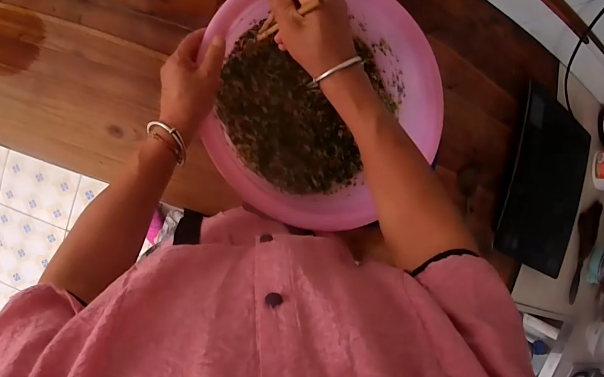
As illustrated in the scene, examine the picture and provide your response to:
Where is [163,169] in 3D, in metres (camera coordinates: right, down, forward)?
(-0.141, -0.019, 0.377)

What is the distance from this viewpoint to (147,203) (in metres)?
0.37

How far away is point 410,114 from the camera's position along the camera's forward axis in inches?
21.59

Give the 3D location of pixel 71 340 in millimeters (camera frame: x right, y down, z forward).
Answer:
(-151, 107, 213)

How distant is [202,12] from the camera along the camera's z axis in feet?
1.76

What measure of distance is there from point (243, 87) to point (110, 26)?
0.768ft

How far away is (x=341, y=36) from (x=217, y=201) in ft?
1.06

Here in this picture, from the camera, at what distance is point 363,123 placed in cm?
34.9

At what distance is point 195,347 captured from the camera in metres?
0.22

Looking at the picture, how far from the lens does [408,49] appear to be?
20.50 inches

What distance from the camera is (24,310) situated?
24.4 centimetres

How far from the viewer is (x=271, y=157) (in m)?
0.54

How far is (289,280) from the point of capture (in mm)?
281

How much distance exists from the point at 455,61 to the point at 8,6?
80.3cm

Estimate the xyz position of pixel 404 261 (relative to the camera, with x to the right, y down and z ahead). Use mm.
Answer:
(100, 68, 356)

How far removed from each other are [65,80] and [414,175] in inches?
19.76
